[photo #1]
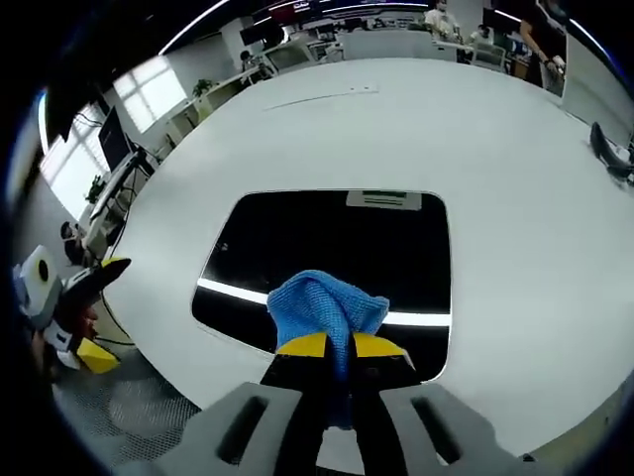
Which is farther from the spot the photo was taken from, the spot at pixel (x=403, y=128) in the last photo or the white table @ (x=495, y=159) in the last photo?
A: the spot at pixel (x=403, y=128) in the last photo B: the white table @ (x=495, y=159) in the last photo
A
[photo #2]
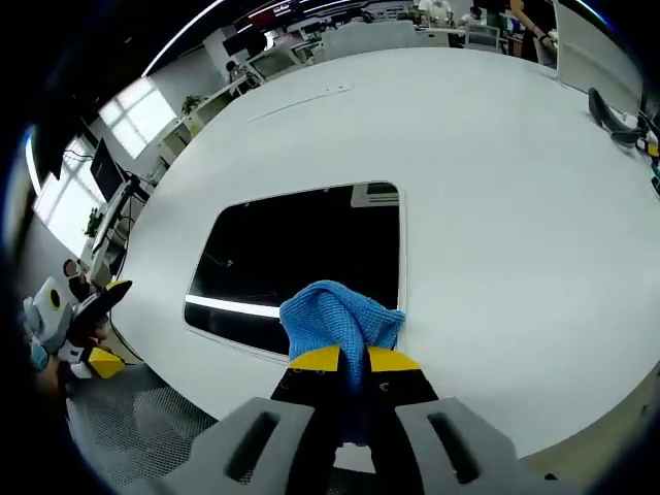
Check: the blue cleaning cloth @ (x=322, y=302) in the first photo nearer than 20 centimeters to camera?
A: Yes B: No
A
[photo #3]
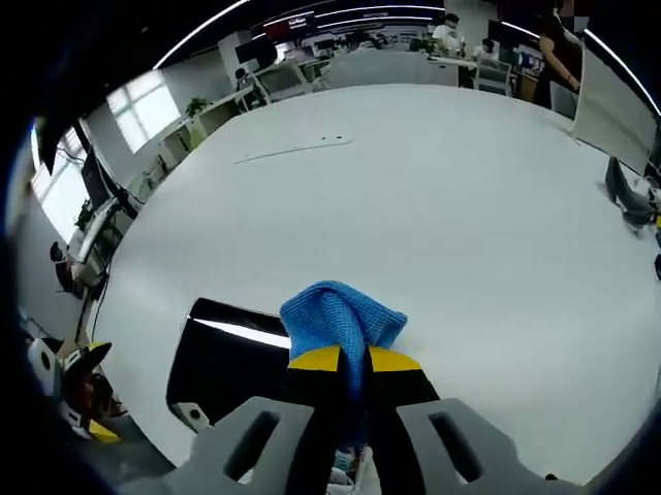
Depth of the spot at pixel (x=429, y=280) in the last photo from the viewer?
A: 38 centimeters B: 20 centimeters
B
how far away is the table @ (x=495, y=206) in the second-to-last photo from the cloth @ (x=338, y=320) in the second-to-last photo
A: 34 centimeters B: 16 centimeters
B
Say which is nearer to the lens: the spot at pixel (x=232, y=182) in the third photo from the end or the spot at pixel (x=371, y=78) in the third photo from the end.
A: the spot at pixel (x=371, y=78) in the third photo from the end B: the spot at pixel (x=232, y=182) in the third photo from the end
B
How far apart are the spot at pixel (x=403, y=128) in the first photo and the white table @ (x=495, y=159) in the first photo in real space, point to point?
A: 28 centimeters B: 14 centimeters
B
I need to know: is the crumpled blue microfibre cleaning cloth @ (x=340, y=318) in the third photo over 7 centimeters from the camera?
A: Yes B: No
A
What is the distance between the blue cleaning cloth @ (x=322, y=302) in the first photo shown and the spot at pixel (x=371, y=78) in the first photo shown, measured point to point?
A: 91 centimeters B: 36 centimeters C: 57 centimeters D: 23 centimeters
C
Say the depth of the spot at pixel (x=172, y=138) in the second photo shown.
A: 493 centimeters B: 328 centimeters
B
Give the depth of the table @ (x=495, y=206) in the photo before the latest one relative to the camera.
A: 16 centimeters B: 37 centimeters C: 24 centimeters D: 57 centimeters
A
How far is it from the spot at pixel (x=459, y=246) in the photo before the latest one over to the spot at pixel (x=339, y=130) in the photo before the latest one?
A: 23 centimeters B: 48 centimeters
A
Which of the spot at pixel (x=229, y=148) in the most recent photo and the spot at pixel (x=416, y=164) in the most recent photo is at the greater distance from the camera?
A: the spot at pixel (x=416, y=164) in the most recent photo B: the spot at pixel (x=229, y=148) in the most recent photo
B
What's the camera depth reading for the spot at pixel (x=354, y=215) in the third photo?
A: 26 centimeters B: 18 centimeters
A
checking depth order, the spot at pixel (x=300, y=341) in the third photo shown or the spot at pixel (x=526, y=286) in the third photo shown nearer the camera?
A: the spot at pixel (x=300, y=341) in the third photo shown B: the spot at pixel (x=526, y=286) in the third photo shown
A
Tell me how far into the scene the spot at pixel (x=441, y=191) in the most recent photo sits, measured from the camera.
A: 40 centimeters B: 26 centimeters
B
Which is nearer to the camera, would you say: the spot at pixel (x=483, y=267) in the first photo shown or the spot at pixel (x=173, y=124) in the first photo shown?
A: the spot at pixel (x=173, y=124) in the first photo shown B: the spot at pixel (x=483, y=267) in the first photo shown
B
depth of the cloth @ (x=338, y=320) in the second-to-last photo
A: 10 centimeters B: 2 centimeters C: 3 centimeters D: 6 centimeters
A
